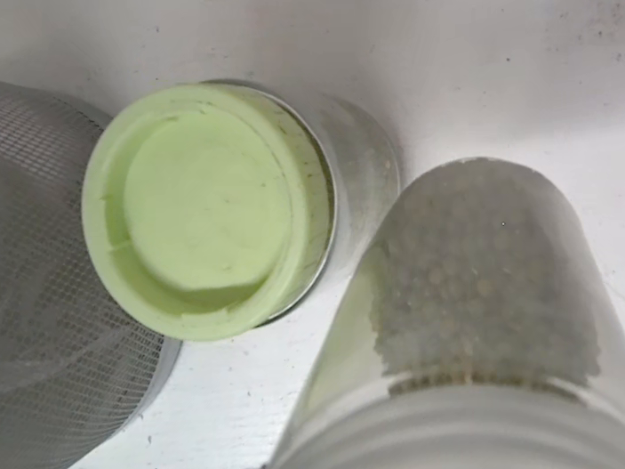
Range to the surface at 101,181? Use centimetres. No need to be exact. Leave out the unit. 22
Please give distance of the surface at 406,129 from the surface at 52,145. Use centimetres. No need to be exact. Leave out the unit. 16
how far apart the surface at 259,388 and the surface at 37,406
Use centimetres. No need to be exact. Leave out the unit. 10
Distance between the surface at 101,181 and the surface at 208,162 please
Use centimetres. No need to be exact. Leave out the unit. 4
